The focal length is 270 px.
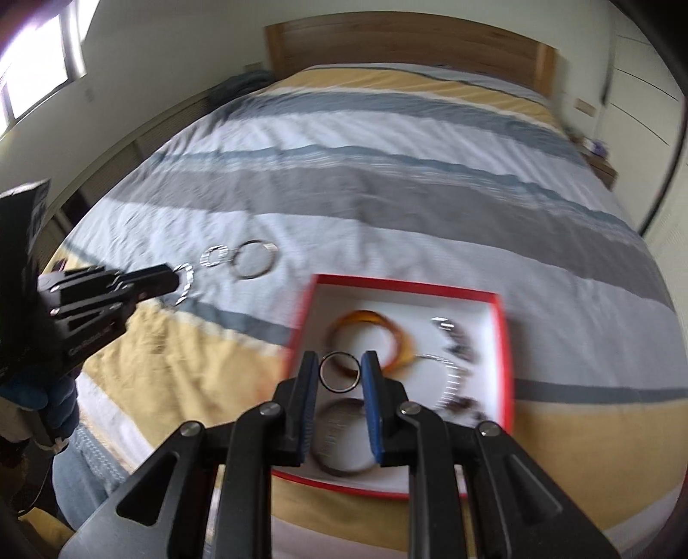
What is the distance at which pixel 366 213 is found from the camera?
0.386m

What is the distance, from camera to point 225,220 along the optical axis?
415 mm

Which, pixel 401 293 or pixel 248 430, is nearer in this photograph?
pixel 248 430

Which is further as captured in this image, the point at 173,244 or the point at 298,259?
the point at 173,244

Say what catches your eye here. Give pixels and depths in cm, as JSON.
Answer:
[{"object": "red box", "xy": [502, 340], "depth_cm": 22.2}]

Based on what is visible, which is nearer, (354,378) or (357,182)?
(354,378)

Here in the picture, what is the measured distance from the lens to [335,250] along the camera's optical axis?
0.347 metres

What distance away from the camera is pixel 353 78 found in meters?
0.986

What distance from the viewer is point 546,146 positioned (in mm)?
617

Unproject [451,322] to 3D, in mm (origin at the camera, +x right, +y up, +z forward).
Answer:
(122, -36, 273)

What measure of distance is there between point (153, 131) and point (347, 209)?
1.605 m

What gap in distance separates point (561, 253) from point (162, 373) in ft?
1.970

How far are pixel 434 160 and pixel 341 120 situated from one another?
355 mm

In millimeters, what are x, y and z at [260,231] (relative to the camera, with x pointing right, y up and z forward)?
(-123, 89, 386)

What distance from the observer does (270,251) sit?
0.358 metres

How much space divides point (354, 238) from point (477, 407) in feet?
0.852

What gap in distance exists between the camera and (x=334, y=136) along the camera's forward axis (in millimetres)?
587

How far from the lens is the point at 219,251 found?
0.369 meters
